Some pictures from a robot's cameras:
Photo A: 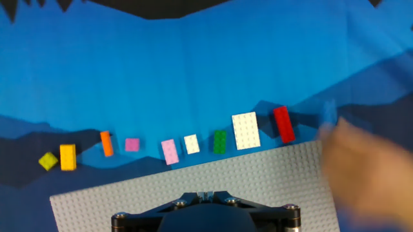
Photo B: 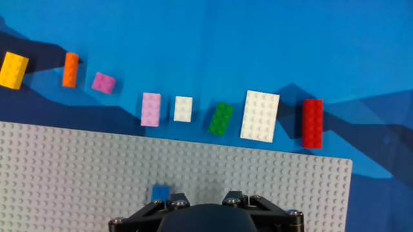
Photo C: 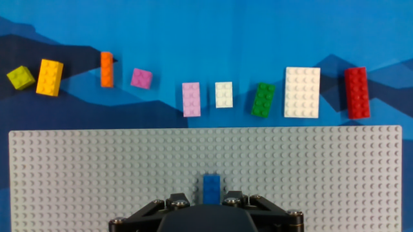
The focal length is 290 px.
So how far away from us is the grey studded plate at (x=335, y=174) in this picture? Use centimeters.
28.9
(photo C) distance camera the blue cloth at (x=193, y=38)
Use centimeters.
28.6
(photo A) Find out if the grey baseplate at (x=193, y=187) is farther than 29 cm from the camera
yes
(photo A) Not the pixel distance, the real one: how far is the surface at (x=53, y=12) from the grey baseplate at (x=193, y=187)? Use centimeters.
30.0
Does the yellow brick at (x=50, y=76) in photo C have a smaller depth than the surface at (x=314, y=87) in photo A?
yes
